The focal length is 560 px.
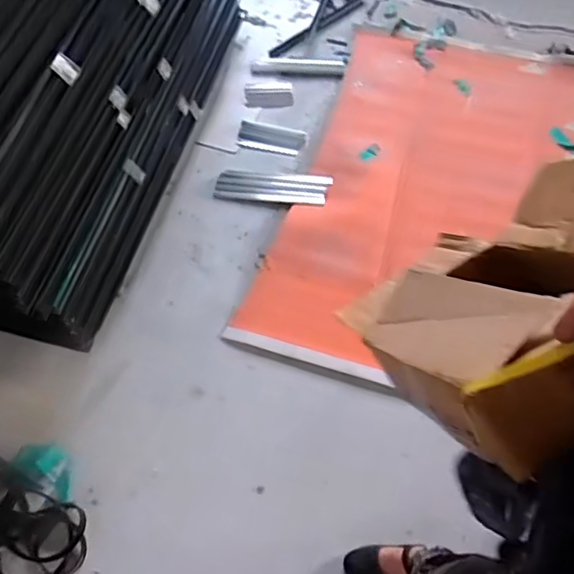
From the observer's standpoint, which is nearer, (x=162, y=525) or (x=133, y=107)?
(x=162, y=525)

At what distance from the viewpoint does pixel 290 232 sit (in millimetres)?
1770

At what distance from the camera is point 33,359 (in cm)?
153.2

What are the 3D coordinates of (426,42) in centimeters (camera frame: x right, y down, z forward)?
(52.9, -92.8, 213.0)

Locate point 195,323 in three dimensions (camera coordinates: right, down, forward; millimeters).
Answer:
(-260, 105, 1597)

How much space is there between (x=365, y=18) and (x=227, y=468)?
1790 millimetres

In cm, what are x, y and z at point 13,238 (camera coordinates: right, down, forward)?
(-61.7, -11.0, 126.6)

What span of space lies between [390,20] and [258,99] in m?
0.651

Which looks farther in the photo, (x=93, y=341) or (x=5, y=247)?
(x=93, y=341)

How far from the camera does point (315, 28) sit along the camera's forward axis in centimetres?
224.1

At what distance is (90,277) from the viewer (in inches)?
60.54

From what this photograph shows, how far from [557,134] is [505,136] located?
0.528 ft

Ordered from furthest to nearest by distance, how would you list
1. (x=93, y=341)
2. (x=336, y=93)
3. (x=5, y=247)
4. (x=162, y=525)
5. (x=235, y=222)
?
(x=336, y=93) → (x=235, y=222) → (x=93, y=341) → (x=162, y=525) → (x=5, y=247)

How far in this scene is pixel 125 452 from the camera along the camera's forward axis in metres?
1.458

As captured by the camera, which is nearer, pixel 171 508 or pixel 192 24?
pixel 171 508

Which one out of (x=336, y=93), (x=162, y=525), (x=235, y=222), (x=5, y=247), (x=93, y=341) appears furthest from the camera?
(x=336, y=93)

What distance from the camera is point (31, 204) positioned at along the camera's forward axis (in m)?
1.318

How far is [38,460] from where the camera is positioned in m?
1.442

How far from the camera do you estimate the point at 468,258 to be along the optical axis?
3.111ft

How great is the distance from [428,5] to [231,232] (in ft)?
4.239

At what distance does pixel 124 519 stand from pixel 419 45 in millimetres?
1882

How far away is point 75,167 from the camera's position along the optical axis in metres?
1.435

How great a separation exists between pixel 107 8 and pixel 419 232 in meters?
1.054
